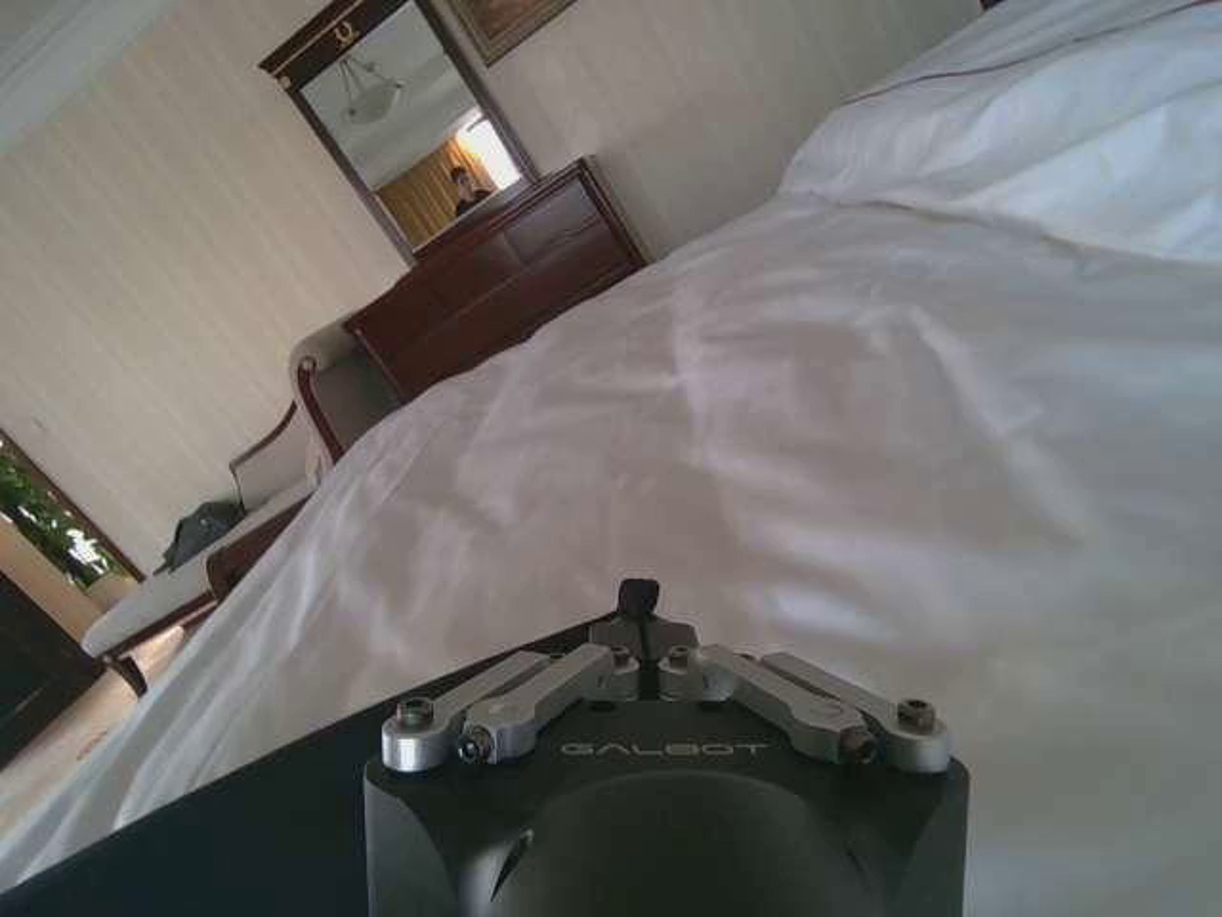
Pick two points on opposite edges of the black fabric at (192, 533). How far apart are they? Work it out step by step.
Actual size ≈ 41.9 cm
Edges: (163, 555), (236, 502)
Size in pixels = √((236 − 163)² + (555 − 502)²) = 90 px
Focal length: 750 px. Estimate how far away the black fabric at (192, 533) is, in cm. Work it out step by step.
Depth = focal length × actual size ÷ size in pixels = 750 × 41.9 ÷ 90 = 349.2 cm
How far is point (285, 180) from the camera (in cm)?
323.9
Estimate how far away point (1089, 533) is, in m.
0.268
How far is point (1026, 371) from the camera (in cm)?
36.9
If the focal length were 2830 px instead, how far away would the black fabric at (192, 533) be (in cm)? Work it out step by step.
Depth = focal length × actual size ÷ size in pixels = 2830 × 41.9 ÷ 90 = 1317.5 cm
